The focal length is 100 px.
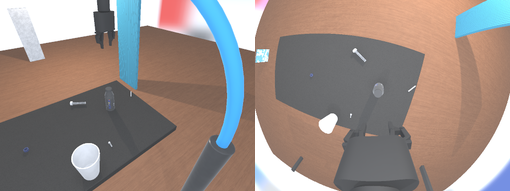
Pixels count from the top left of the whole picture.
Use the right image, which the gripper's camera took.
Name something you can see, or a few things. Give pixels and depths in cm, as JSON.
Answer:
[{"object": "bolt", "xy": [358, 54], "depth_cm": 42.2}, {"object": "bottle", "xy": [378, 91], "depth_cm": 35.7}, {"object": "cup", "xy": [326, 125], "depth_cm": 47.6}]

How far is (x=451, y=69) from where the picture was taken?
1233 mm

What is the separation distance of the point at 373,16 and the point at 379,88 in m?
1.224

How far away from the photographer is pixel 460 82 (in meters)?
1.284

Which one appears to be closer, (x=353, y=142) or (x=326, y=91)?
(x=353, y=142)

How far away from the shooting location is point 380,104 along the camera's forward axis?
50.4 cm

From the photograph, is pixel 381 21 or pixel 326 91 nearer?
pixel 326 91

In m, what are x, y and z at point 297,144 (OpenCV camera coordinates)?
(-2.125, 1.222, 1.647)

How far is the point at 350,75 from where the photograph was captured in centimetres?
46.2

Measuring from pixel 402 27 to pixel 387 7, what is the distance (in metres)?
0.389

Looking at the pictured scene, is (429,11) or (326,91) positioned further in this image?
(429,11)

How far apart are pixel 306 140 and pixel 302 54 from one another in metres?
2.102

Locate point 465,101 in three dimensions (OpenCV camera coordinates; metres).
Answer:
(1.521, 0.114, 1.378)

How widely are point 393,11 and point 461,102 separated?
184.4 centimetres

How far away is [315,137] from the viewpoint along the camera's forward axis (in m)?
1.550

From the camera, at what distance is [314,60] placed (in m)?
0.433

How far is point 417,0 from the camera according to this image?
0.938m

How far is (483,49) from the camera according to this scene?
1.097m
